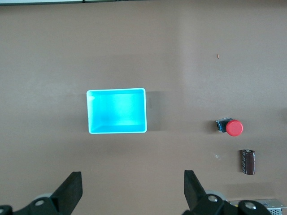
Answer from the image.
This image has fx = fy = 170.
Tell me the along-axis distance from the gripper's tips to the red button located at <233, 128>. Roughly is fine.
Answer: About 25 centimetres.
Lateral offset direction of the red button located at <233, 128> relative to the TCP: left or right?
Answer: Right.
